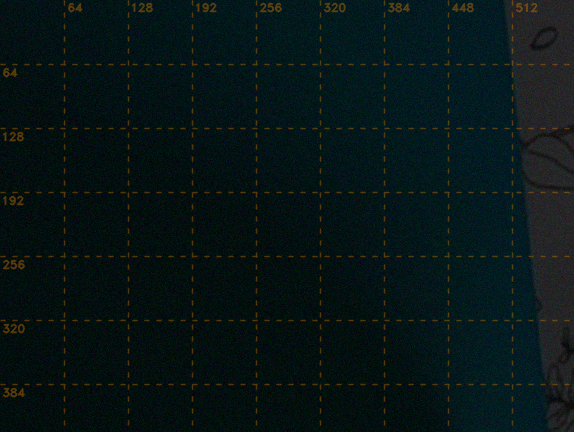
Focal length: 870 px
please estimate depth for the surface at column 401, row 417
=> 8.6cm or so.
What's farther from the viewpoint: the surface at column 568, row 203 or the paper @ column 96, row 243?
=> It's the surface at column 568, row 203.
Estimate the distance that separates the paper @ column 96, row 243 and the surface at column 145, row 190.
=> About 0.5cm apart.
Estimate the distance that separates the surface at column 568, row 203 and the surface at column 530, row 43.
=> My estimate is 2.0cm.
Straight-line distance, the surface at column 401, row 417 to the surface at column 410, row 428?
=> Around 0.2cm.
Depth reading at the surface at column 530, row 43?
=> Roughly 9.0cm from the viewpoint.
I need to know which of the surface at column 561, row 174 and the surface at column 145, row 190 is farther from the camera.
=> I think the surface at column 561, row 174.
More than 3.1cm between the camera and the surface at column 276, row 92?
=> Yes
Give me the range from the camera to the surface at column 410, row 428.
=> I'd say 8.6cm.
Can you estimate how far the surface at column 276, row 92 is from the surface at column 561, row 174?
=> approx 4.1cm
